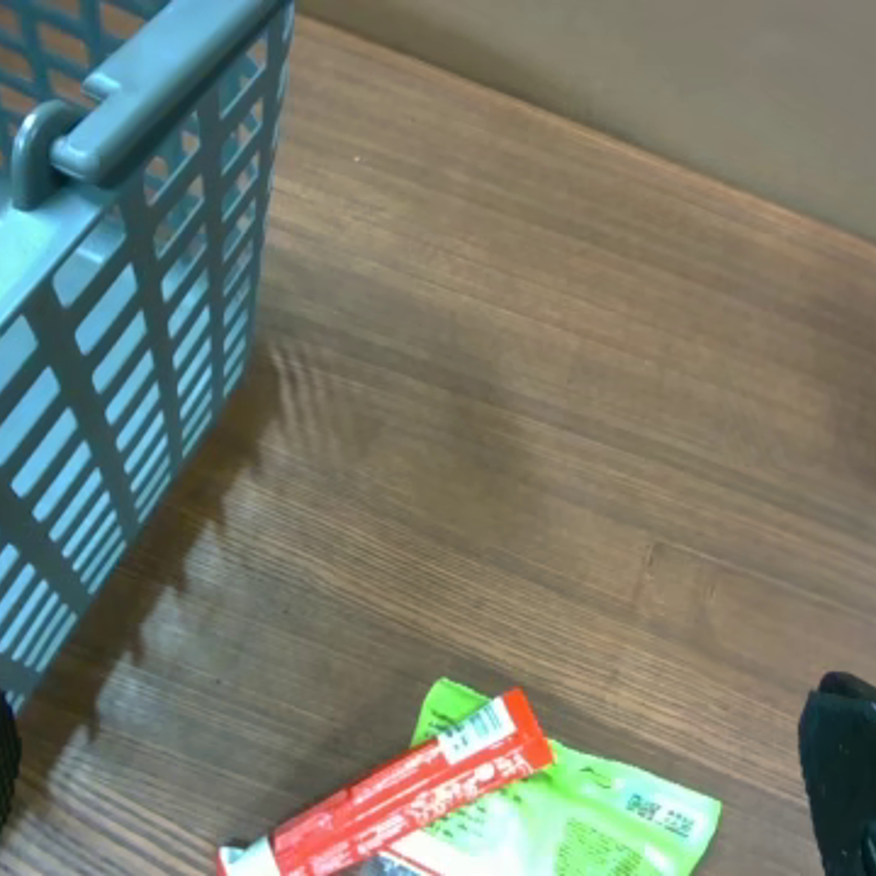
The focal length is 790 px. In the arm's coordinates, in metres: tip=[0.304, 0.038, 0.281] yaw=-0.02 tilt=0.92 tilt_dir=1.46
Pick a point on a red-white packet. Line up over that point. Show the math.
Red-white packet: at (490, 750)
Going straight down, the gripper lands at: (328, 798)
Gap right in the image ~ 0.068 m
Gap up in the image ~ 0.019 m
Image right, in the arm's axes = (cos(yaw), sin(yaw)) = (cos(-0.02), sin(-0.02)) = (1.000, -0.020)
Image up, in the arm's axes = (-sin(yaw), cos(yaw)) = (0.020, 1.000)
Move = gap right * image right + gap up * image up = 0.068 * (1.000, -0.020) + 0.019 * (0.020, 1.000) = (0.068, 0.018) m
Goal = tip + move = (0.304, 0.038) + (0.068, 0.018) = (0.372, 0.056) m
Distance to move = sqrt(0.068**2 + 0.018**2) = 0.070 m
Lined up before the move (within 0.02 m)? 0.070 >= 0.02, so no
